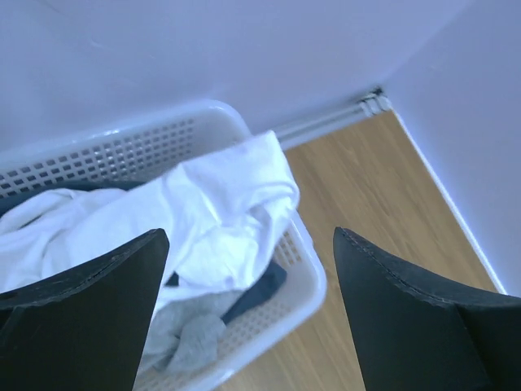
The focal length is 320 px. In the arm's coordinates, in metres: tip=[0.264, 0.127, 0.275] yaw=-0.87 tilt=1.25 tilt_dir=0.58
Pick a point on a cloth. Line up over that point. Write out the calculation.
Cloth: at (223, 223)
Where the gripper would land: (194, 272)
Offset right in the image ≈ 0.024 m
Offset up in the image ≈ 0.045 m
Image right, in the arm's axes = (cos(yaw), sin(yaw)) = (cos(-0.87), sin(-0.87)) = (0.645, -0.764)
Image up, in the arm's axes = (-sin(yaw), cos(yaw)) = (0.764, 0.645)
Move = offset right × image right + offset up × image up = 0.024 × (0.645, -0.764) + 0.045 × (0.764, 0.645) = (0.050, 0.011) m
Goal = tip + move = (0.264, 0.127) + (0.050, 0.011) = (0.314, 0.138) m
Length of the move = √(0.050² + 0.011²) = 0.051 m
Lined up to begin with (within 0.02 m)? 0.051 ≥ 0.02, so no
